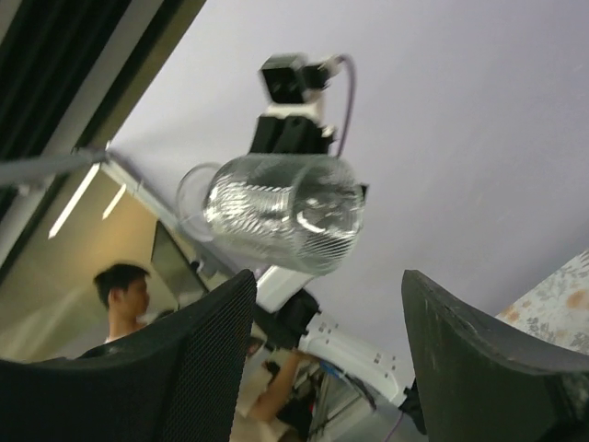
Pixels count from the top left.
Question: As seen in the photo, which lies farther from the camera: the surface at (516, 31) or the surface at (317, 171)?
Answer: surface at (516, 31)

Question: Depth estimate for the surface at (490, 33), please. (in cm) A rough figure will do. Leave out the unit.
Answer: 73

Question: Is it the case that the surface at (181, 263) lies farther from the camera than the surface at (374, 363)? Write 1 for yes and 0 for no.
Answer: 1

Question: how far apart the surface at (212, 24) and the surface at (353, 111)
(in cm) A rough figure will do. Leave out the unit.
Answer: 36

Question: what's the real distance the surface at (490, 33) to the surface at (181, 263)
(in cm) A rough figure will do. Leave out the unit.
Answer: 77

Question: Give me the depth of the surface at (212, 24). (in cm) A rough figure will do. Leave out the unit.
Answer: 87

